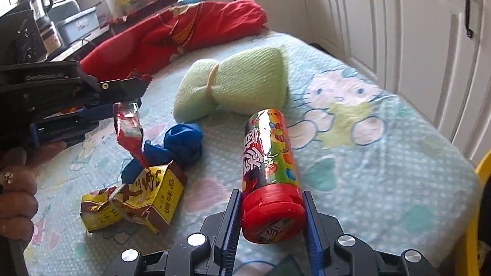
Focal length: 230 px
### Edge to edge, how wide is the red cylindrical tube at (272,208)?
2.8cm

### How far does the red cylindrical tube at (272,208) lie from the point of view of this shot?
9.5cm

